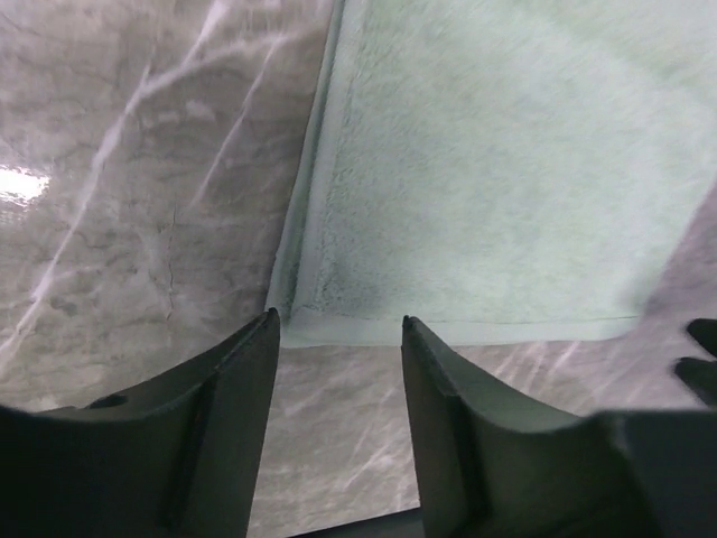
Of pixel (197, 77) and pixel (341, 452), the one in front from the camera's view is pixel (197, 77).
Along the optical axis, pixel (408, 257) is offset behind pixel (155, 75) by 6.9 cm.
Of pixel (301, 226) and pixel (463, 490), the lower depth value goes to pixel (463, 490).
The camera sees pixel (315, 130) at a depth of 15.7 cm.
